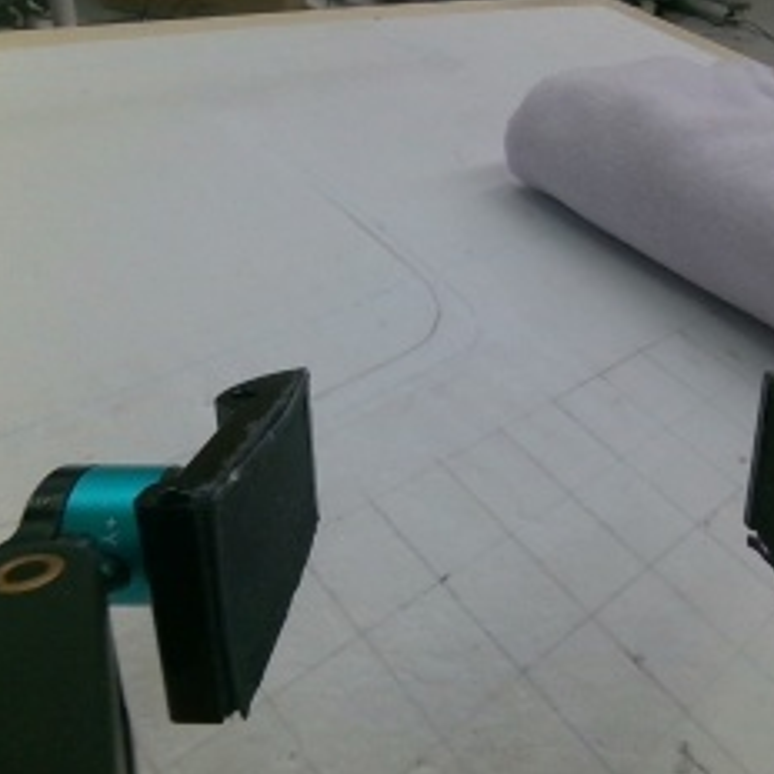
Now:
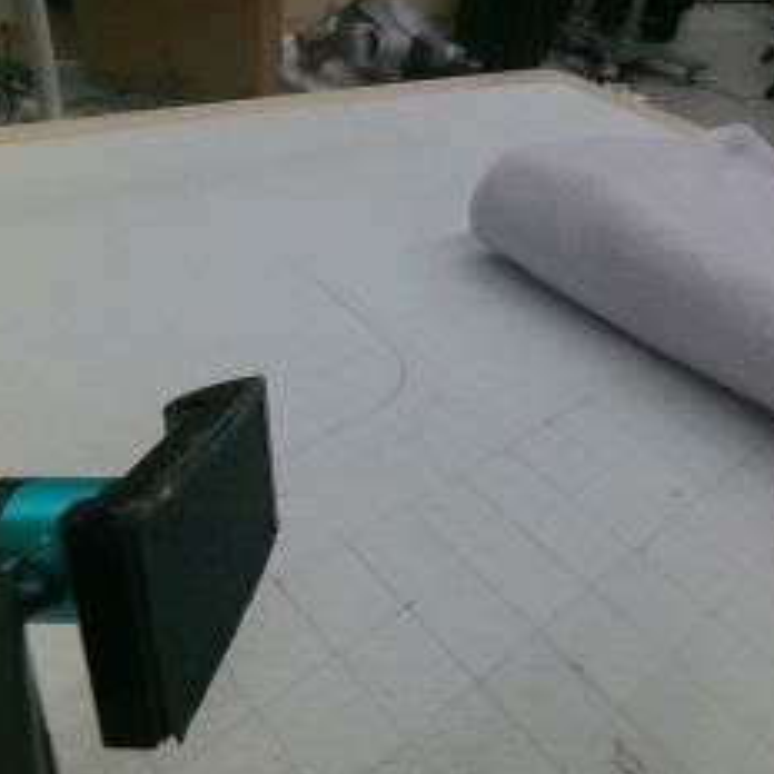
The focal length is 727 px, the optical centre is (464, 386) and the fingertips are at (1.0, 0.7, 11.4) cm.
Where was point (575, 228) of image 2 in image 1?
[622, 162]
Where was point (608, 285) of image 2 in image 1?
[661, 227]
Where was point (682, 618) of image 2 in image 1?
[753, 604]
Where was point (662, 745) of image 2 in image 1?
[733, 753]
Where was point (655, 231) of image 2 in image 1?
[712, 165]
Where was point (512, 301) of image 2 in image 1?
[555, 240]
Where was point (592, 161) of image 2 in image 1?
[643, 85]
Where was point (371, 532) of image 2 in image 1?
[402, 493]
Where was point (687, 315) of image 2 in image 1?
[756, 259]
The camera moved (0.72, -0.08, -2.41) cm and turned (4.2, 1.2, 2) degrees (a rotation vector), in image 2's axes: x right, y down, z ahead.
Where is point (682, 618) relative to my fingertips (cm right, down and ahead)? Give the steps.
Match in image 1: (753, 604)
Lens distortion: small
Corrected for the turn = (753, 604) rotated by (-4.2, -1.2, -2) degrees = (751, 651)
Shift in x = 751 - 682 = 69 px
Pixels from centre = 751 - 464 = 287 px
Depth = (focal length * move right - pixels from centre * move ahead) / shift = (727 * 0.72 - 287 * (-2.41)) / 69 = (523.44 - (-691.67)) / 69 = 1215.11 / 69 = 17.6 cm
Right of the camera = (x - centre x) * depth / focal length = (682 - 464) * 17.6 / 727 = 5.3 cm
Down from the camera = (y - centre y) * depth / focal length = (618 - 386) * 17.6 / 727 = 5.6 cm
From the fingertips = (right, down, depth) - fingertips = (5.3, 5.6, 17.6) - (1.0, 0.7, 11.4) = (4.3, 4.9, 6.2) cm
Between the fingers? no
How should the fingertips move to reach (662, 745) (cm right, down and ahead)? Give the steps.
Match in image 1: (733, 753)
Lens distortion: small
Corrected for the turn = (733, 753) rotated by (-4.2, -1.2, -2) degrees = (740, 809)
Shift in x = 740 - 662 = 78 px
Pixels from centre = 740 - 464 = 276 px
Depth = (focal length * move right - pixels from centre * move ahead) / shift = (727 * 0.72 - 276 * (-2.41)) / 78 = (523.44 - (-665.16)) / 78 = 1188.6 / 78 = 15.2 cm
Right of the camera = (x - centre x) * depth / focal length = (662 - 464) * 15.2 / 727 = 4.1 cm
Down from the camera = (y - centre y) * depth / focal length = (745 - 386) * 15.2 / 727 = 7.5 cm
From the fingertips = (right, down, depth) - fingertips = (4.1, 7.5, 15.2) - (1.0, 0.7, 11.4) = (3.1, 6.8, 3.8) cm
Between the fingers? no
